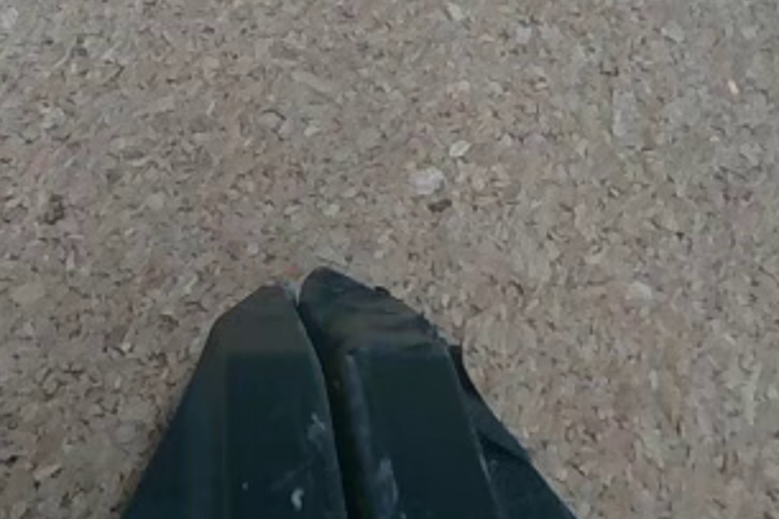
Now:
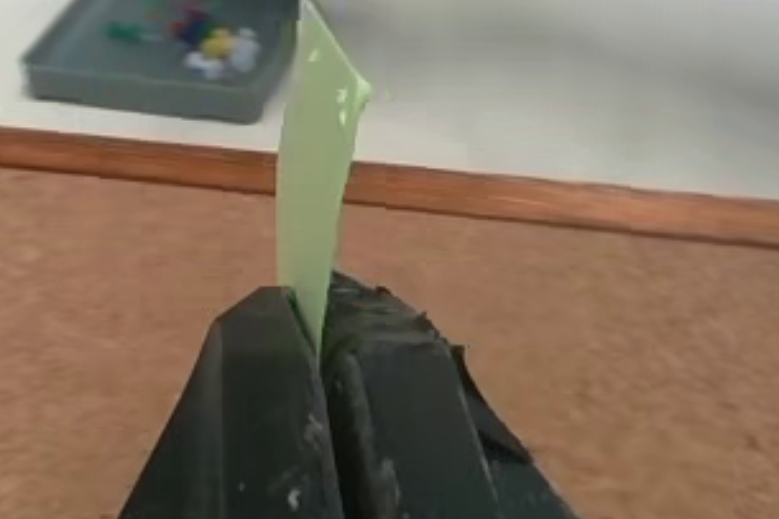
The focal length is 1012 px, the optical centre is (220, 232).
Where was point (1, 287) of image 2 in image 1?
out of view
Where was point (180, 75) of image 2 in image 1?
out of view
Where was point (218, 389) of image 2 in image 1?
on the gripper
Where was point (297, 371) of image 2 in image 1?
on the gripper
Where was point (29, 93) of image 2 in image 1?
out of view
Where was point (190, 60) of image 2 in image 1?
out of view
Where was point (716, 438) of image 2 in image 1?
out of view
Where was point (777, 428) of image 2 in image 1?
out of view
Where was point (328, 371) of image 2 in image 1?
on the gripper
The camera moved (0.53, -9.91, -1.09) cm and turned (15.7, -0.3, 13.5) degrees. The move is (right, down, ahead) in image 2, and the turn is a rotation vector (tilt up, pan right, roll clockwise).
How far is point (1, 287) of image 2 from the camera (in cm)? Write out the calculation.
Match in image 1: out of view, so can't triangulate
Depth: about 26.4 cm
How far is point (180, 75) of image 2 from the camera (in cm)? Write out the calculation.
Match in image 1: out of view, so can't triangulate
Depth: about 34.7 cm
